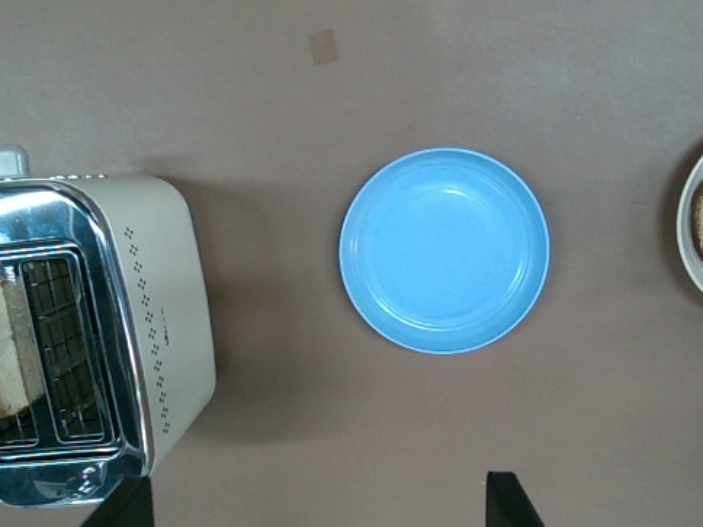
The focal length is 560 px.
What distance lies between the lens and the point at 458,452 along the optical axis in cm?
59.5

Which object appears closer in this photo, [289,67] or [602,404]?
[289,67]

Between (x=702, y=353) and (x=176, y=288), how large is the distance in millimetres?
516

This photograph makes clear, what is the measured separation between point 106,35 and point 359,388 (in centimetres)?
43.0

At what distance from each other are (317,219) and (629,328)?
332 millimetres

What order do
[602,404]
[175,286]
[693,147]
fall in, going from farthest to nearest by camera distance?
[602,404] > [693,147] > [175,286]

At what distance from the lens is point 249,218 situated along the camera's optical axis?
0.566m

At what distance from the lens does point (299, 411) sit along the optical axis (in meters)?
0.599

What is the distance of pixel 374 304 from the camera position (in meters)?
0.558

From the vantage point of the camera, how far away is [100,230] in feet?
1.287

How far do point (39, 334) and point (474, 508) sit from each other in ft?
1.521

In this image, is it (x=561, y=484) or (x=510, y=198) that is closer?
(x=510, y=198)

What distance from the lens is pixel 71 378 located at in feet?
1.400

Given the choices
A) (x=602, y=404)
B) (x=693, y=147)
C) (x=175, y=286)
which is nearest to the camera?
(x=175, y=286)

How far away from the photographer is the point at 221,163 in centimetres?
55.9

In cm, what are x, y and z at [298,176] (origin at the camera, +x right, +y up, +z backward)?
(-5.2, 8.6, -55.6)

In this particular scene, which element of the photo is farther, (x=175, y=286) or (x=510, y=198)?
(x=510, y=198)

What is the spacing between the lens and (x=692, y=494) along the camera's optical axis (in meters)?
0.585

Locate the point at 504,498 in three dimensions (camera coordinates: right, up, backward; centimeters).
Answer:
(3.6, -5.5, -13.1)

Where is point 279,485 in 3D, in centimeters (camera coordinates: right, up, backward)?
(-7.9, -24.5, -61.6)

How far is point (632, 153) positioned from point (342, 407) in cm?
38.4

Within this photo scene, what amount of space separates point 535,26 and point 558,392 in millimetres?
360

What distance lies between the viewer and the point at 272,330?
1.920 feet
